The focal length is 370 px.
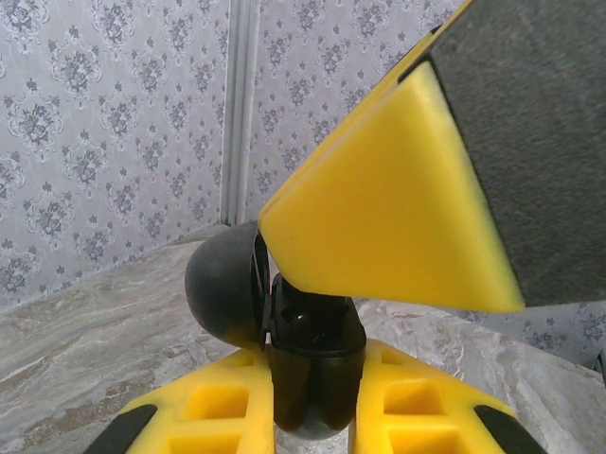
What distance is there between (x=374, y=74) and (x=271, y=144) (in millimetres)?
250

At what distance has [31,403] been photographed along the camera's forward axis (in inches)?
14.36

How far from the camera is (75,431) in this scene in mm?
345

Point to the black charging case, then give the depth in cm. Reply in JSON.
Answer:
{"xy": [313, 331], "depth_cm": 7.3}

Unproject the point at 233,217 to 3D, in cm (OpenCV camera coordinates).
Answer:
(-17.0, -2.4, 85.2)

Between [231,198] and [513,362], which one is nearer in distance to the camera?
[513,362]

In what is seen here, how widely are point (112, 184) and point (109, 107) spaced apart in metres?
0.12

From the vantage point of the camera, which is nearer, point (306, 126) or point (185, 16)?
point (185, 16)

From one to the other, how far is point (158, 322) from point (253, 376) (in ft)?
1.57

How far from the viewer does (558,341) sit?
0.60 m

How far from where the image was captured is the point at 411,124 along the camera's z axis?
0.149 feet

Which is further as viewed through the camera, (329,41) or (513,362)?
(329,41)

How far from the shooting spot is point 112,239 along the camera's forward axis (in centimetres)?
61.0

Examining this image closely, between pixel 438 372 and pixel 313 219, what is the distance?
40 millimetres

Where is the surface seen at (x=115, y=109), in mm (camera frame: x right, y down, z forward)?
(-287, -177, 549)

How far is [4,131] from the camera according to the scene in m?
0.44

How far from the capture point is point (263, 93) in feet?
2.43

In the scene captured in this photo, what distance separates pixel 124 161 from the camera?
589mm
